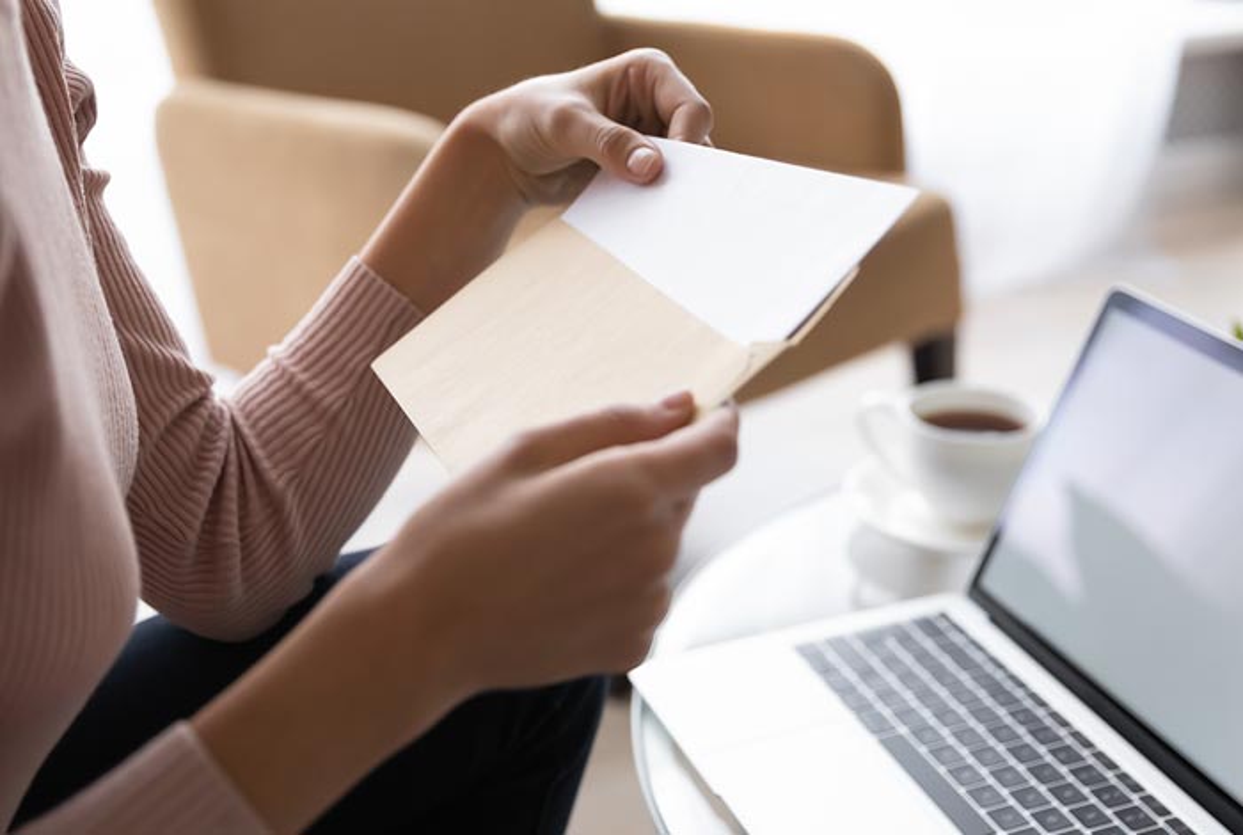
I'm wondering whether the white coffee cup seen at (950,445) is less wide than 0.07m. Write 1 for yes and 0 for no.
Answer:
0
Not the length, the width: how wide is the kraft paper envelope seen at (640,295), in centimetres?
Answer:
9.7cm
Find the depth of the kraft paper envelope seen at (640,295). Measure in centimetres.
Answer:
75.4cm
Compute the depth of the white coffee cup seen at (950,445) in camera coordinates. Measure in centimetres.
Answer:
100.1cm
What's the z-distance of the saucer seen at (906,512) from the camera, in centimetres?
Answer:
105.1cm
